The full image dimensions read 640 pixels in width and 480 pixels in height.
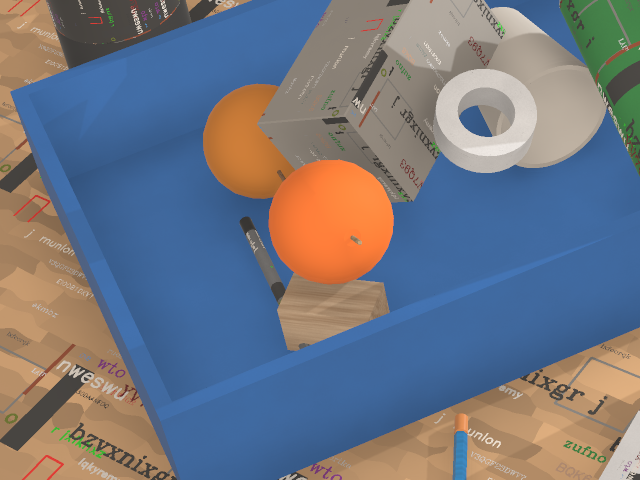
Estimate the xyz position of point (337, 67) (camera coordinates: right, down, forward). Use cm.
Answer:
(1.0, -9.6, 109.1)

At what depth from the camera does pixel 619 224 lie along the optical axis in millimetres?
1012

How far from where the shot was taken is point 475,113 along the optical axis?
3.956 feet

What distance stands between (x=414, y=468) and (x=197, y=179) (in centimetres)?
27.5

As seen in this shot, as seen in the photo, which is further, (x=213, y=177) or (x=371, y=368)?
(x=213, y=177)

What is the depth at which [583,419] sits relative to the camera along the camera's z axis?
1.020 m

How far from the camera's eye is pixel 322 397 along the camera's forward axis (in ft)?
3.283

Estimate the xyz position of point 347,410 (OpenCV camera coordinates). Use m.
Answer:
(0.014, 0.088, 1.014)

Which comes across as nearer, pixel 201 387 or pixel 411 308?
pixel 411 308

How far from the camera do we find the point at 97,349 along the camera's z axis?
1118mm

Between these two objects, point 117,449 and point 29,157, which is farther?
point 29,157

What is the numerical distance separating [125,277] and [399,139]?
190 mm

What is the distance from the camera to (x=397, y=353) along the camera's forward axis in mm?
1001

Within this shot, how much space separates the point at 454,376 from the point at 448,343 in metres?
0.026

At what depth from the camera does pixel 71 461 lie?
1.060 m

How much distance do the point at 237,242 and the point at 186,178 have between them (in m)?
0.072

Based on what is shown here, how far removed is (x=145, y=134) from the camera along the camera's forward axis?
1229 millimetres
